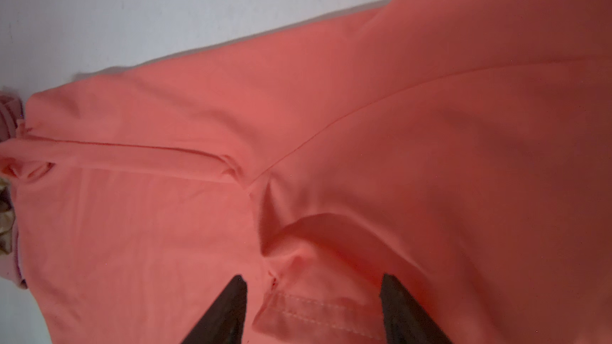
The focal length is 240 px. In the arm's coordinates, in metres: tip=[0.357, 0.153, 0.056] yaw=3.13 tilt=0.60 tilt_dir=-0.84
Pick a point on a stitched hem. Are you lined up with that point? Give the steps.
Stitched hem: at (315, 312)
Where the gripper would land if it went straight down: (338, 249)
Gap right in the picture ~ -0.003 m
Gap up in the picture ~ -0.017 m
Picture right, in the arm's axes = (cos(yaw), sin(yaw)) = (cos(3.13), sin(3.13)) = (-1.000, 0.012)
Picture up, in the arm's axes = (-sin(yaw), cos(yaw)) = (-0.012, -1.000)
Move = gap right * picture right + gap up * picture up = -0.003 * (-1.000, 0.012) + (-0.017) * (-0.012, -1.000) = (0.003, 0.017) m
Target = tip + move = (0.357, 0.153) + (0.003, 0.017) = (0.360, 0.170) m
Distance to move = sqrt(0.003**2 + 0.017**2) = 0.017 m
Lined up (within 0.02 m)? 0.017 < 0.02, so yes
